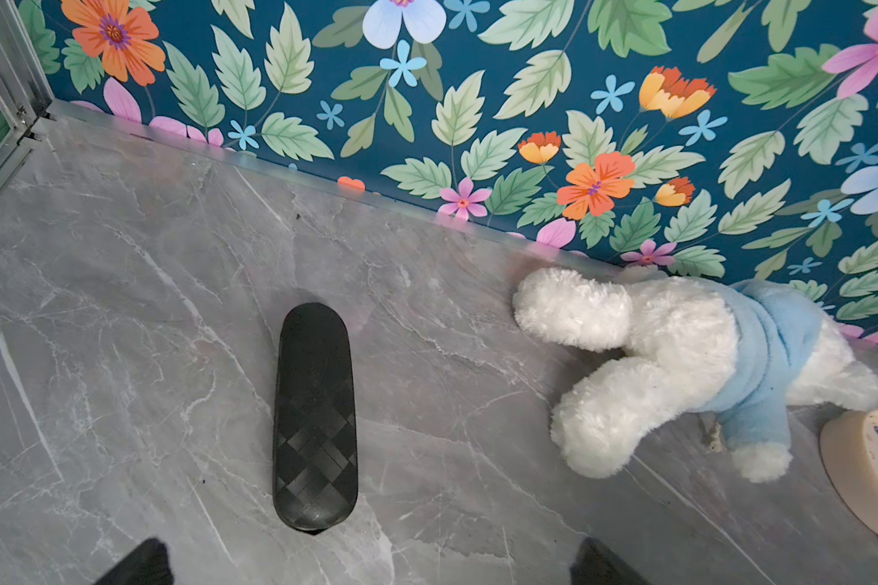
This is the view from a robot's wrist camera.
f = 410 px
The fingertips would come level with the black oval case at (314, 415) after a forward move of 7 inches.
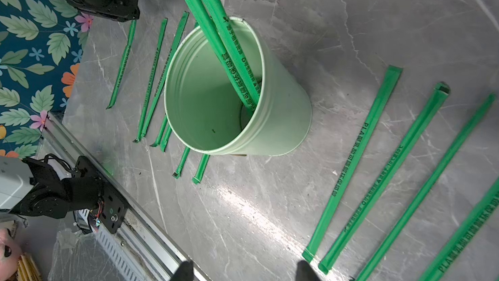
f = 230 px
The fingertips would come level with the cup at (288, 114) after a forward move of 6 inches.
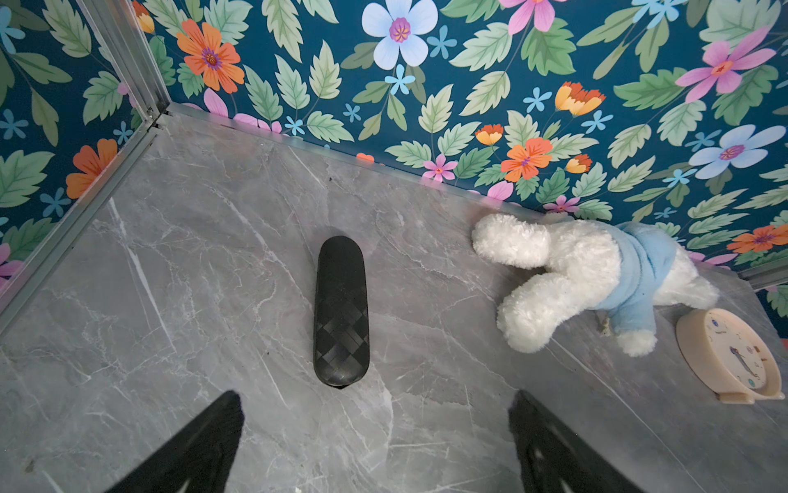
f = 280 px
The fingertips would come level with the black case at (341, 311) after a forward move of 7 inches.
